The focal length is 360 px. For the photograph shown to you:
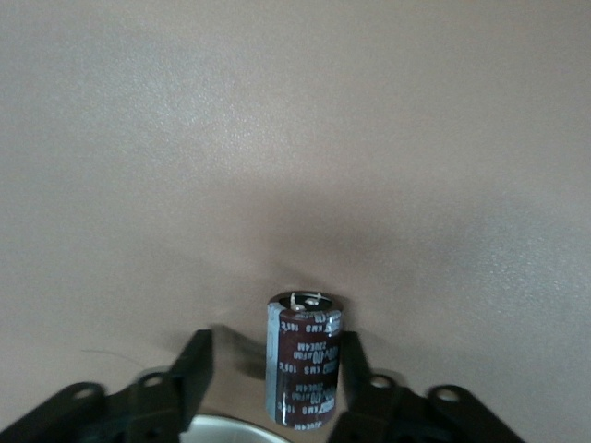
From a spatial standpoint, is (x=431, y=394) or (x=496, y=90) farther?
(x=496, y=90)

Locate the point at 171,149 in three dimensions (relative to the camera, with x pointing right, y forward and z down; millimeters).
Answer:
(-53, 150, -32)

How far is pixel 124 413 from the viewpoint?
0.10 m

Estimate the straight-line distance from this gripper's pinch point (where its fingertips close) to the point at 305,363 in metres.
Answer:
0.04

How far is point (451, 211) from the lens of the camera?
0.15m

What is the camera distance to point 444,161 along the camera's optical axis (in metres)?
0.15

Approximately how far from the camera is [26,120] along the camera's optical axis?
0.495 ft

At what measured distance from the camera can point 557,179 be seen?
146 mm

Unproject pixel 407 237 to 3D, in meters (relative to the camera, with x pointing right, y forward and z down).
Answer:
(0.046, 0.151, 0.005)

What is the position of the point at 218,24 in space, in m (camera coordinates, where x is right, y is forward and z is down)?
(-0.032, 0.143, -0.081)

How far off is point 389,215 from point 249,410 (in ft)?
0.36

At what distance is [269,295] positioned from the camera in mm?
157

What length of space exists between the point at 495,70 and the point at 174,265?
15.6 cm

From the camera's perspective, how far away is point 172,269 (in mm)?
157

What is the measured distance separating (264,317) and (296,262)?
0.03 m

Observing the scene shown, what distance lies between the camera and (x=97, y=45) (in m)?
0.15

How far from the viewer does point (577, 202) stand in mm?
147

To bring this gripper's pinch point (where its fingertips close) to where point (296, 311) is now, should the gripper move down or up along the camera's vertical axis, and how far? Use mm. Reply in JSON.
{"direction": "up", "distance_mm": 30}

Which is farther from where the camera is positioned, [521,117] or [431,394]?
[521,117]

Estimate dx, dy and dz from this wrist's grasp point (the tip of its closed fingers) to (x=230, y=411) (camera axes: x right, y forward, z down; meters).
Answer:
(-0.021, 0.001, 0.024)

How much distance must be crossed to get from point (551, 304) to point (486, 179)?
2.44 inches

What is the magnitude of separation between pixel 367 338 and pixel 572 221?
3.88 inches

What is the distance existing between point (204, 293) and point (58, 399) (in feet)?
0.21

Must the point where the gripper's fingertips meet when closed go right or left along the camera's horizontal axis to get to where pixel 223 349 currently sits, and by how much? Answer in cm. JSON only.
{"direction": "left", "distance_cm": 2.4}

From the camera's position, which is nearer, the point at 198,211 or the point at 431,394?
the point at 431,394
